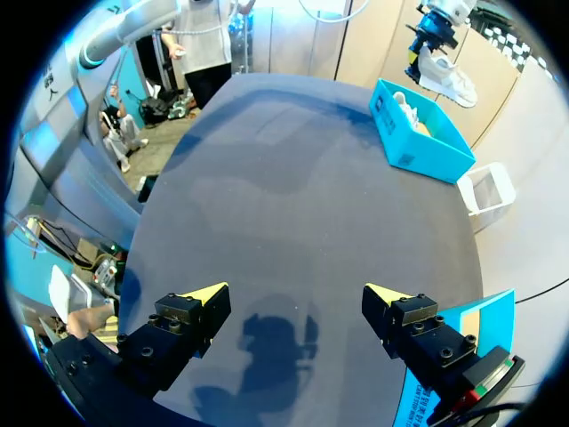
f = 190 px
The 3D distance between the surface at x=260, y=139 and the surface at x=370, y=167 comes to 0.314 m.
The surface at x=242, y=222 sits 0.368 m from the camera.
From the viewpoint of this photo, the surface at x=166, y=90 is 1.570 m away.
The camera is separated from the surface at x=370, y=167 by 0.470 m.
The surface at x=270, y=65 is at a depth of 1.623 m.
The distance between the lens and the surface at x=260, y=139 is 0.482 m.
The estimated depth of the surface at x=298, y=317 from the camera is 0.297 m.
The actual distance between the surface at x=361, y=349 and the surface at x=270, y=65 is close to 2.470 m.
